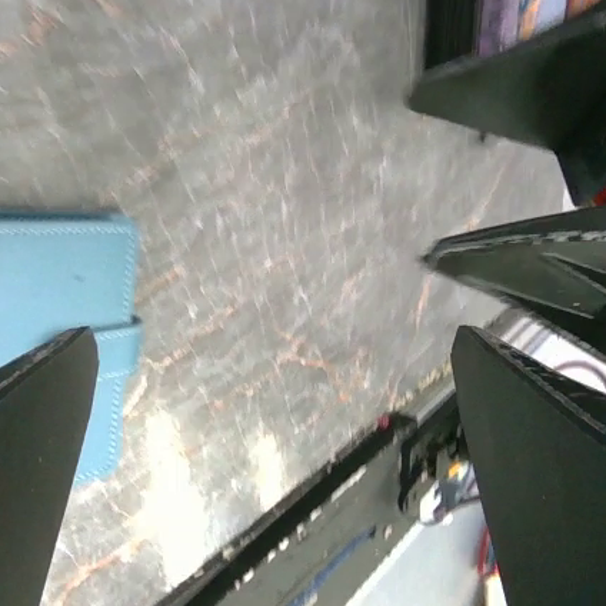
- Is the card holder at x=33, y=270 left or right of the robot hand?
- Left, no doubt.
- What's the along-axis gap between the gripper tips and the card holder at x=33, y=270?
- It's 5.2 cm.
